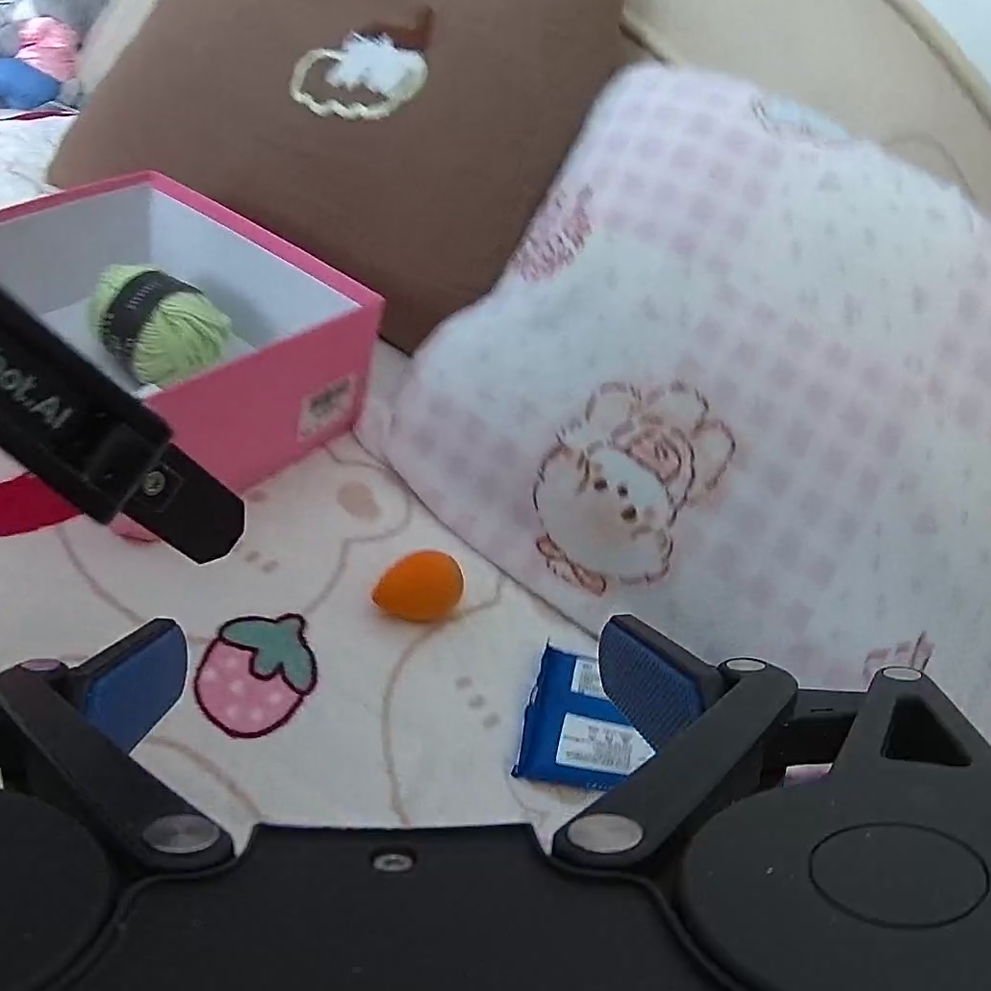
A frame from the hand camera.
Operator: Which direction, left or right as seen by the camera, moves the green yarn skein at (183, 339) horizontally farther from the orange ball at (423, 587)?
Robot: Left
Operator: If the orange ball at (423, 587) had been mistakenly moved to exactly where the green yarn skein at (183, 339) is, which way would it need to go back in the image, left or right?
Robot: Right
